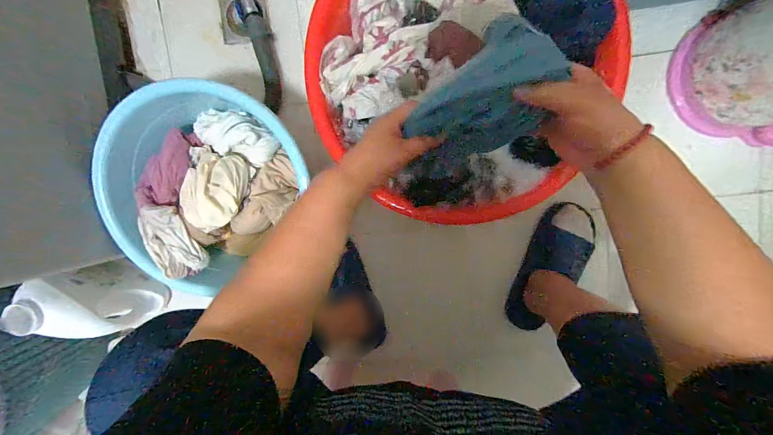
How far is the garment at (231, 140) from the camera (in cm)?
60.9
